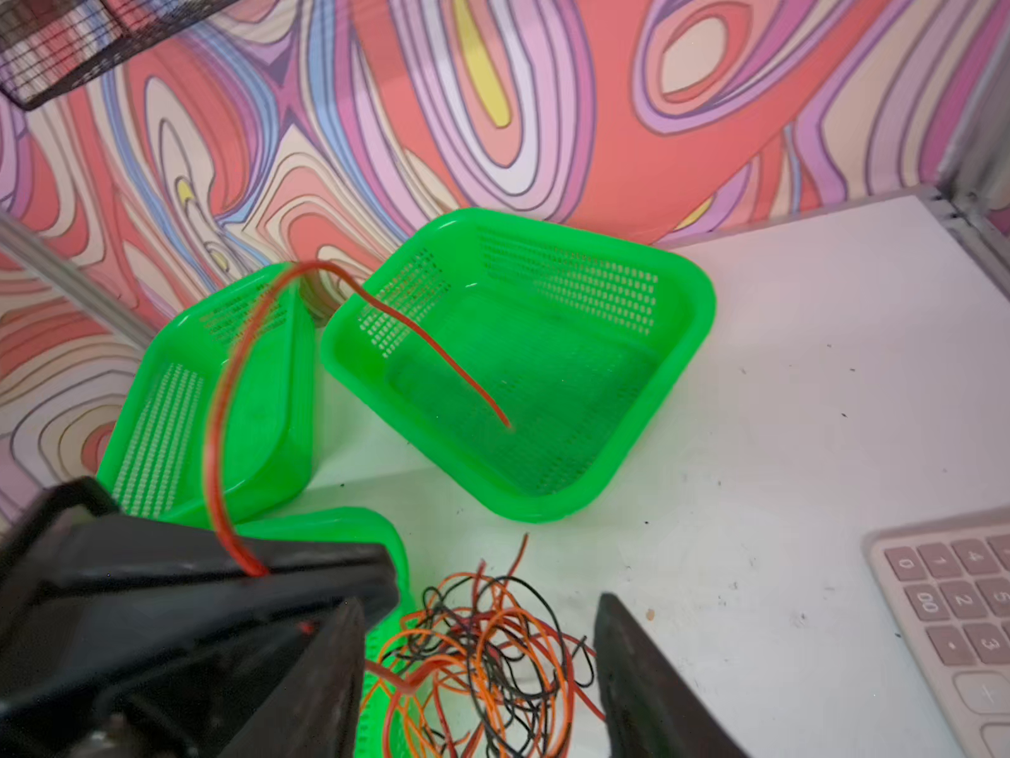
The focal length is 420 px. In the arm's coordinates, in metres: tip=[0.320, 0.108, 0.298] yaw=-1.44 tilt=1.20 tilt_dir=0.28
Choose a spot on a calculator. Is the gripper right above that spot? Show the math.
Calculator: at (973, 622)
Going straight down, the gripper lands at: (607, 715)
Offset right in the image: about 0.220 m
Offset up in the image: about 0.035 m
Image right, in the arm's axes = (cos(yaw), sin(yaw)) = (cos(-1.44), sin(-1.44)) = (0.130, -0.991)
Image up, in the arm's axes = (-sin(yaw), cos(yaw)) = (0.991, 0.130)
Move = offset right * image right + offset up * image up = 0.220 * (0.130, -0.991) + 0.035 * (0.991, 0.130) = (0.063, -0.213) m
Goal = tip + move = (0.320, 0.108) + (0.063, -0.213) = (0.383, -0.105) m
Length of the move = sqrt(0.063^2 + (-0.213)^2) = 0.222 m
Lined up (within 0.02 m)? 0.222 >= 0.02, so no
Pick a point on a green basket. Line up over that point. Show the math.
Green basket: at (574, 317)
Going straight down, the gripper lands at: (607, 715)
Offset right in the image: about 0.036 m (measured in the arm's xy plane; from this camera angle, the point appears left of the landing spot)
Offset up in the image: about 0.349 m
Image right, in the arm's axes = (cos(yaw), sin(yaw)) = (cos(-1.44), sin(-1.44)) = (0.130, -0.991)
Image up, in the arm's axes = (-sin(yaw), cos(yaw)) = (0.991, 0.130)
Move = offset right * image right + offset up * image up = 0.036 * (0.130, -0.991) + 0.349 * (0.991, 0.130) = (0.351, 0.010) m
Goal = tip + move = (0.320, 0.108) + (0.351, 0.010) = (0.671, 0.118) m
Length of the move = sqrt(0.351^2 + 0.010^2) = 0.351 m
Lined up before moving (within 0.02 m)? 0.351 >= 0.02, so no
